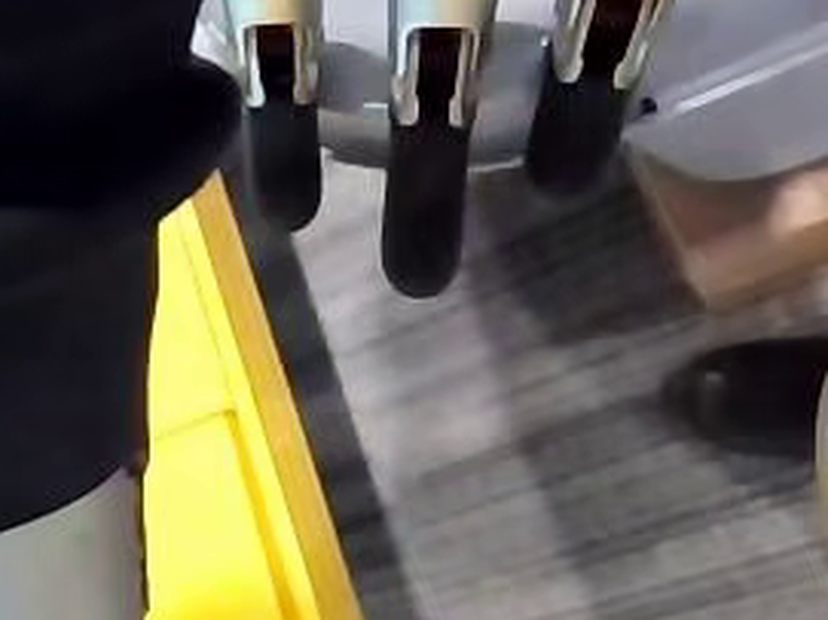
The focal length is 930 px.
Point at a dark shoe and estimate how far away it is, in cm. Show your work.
Position in the image: (747, 395)
Endpoints: (751, 343), (751, 450)
Apparent size = 450 - 343 = 107 px
Physical size ≈ 6.3 cm
Depth = focal length × physical size / apparent size = 930 × 6.3 / 107 = 54.8 cm
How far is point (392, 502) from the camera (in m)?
0.653
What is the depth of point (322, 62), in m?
0.159
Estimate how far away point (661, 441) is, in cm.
57.8
